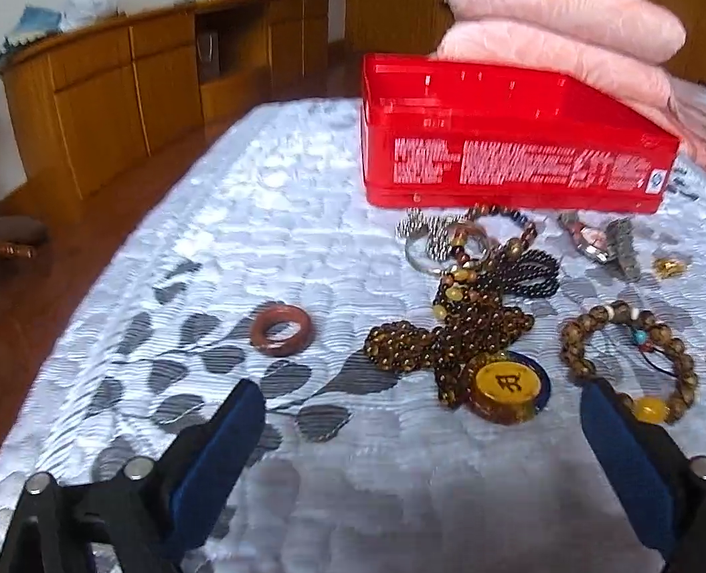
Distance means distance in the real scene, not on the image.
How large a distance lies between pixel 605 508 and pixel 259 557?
120 millimetres

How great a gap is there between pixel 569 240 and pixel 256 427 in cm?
22.5

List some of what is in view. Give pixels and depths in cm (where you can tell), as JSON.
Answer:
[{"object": "bead bracelet", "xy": [684, 371]}, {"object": "open red box", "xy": [515, 157], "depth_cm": 24.4}, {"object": "amber pendant", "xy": [505, 388], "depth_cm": 15.2}, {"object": "grey leaf-patterned quilt", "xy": [355, 505], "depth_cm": 12.6}, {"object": "red-brown ring", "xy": [300, 339]}, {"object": "wooden sideboard", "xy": [154, 77], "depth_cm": 139.1}]

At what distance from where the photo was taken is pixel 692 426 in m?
0.128

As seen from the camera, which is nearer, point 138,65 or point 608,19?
point 608,19

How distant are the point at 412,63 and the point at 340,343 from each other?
1.168 ft

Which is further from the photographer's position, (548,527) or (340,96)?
(340,96)

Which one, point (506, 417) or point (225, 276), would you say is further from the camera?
point (225, 276)

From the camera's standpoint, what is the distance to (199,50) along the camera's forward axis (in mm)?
1625

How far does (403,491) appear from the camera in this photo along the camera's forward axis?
12.9 centimetres

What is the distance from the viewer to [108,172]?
4.451 ft

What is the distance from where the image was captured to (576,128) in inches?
8.98

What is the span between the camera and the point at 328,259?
232mm

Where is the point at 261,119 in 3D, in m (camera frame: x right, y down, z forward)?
(-0.110, -0.187, 0.436)

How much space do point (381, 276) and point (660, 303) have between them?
6.47 inches

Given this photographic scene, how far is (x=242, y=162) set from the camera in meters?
0.340

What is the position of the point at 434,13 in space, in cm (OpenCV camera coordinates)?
(66.5, -257.1, 321.1)

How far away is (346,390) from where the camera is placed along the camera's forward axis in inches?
6.42
